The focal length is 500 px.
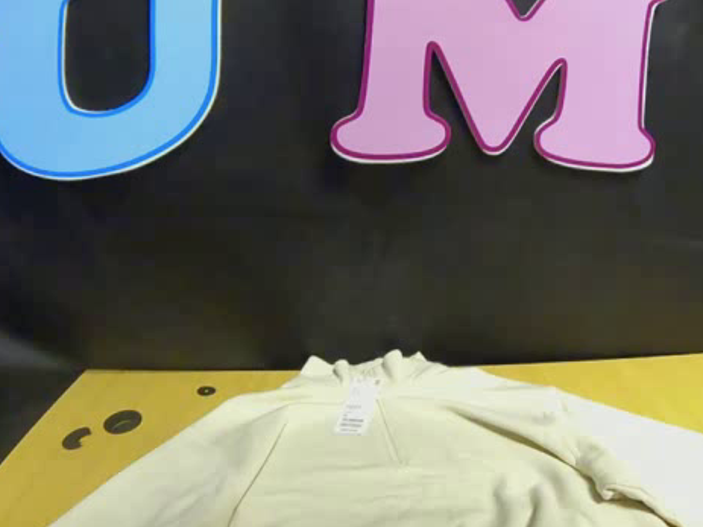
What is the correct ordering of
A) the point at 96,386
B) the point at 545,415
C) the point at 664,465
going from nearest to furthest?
the point at 664,465 < the point at 545,415 < the point at 96,386

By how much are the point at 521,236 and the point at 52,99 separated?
0.56 meters

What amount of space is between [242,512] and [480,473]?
23.8 cm

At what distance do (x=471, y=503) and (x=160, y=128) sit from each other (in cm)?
52.0

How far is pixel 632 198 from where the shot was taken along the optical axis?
480 mm

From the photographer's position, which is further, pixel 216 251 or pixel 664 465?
pixel 216 251

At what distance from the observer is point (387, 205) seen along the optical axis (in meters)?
0.52

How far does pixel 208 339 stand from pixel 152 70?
1.276 ft

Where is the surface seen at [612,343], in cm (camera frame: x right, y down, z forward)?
(36.3, 11.9, 59.9)

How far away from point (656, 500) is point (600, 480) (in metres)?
0.06

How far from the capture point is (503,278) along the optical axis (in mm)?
562

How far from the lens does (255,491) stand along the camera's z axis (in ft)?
1.37

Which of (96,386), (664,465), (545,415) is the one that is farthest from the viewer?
(96,386)

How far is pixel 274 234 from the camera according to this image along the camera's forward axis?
54.2cm

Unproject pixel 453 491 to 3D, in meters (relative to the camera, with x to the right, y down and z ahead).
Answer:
(0.091, 0.240, 0.399)

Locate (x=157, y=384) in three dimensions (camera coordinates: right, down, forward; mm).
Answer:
(-272, 177, 613)

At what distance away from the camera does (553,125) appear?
448mm

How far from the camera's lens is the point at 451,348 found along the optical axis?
618mm

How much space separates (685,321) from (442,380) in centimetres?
37.4

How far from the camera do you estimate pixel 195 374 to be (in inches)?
25.16

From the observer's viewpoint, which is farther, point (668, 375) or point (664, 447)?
point (668, 375)

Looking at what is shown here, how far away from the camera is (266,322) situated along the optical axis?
61.0cm

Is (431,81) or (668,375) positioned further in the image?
(668,375)
